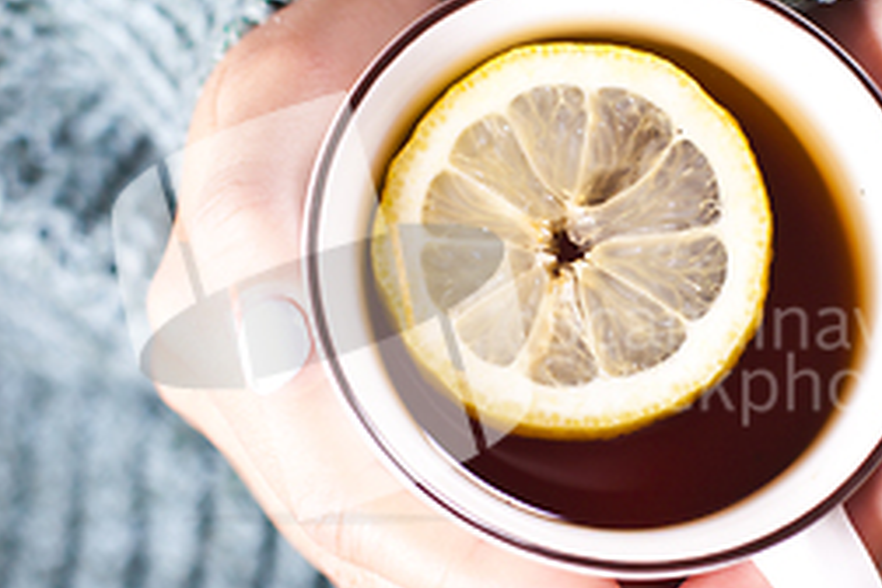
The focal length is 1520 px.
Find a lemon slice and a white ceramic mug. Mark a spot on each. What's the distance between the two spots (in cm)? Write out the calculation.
Lemon slice: at (575, 239), depth ≈ 23.5 cm
White ceramic mug: at (880, 232), depth ≈ 21.5 cm
Gap across the image ≈ 4.3 cm
Depth gap = 23.5 − 21.5 = 2.0 cm
Distance = √(gap across the image² + depth gap²) = √(4.3² + 2.0²) = 4.7 cm
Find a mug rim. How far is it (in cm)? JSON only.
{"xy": [526, 544], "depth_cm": 19.4}
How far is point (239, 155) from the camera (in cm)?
21.8
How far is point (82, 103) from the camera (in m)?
0.29
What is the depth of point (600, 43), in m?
0.22
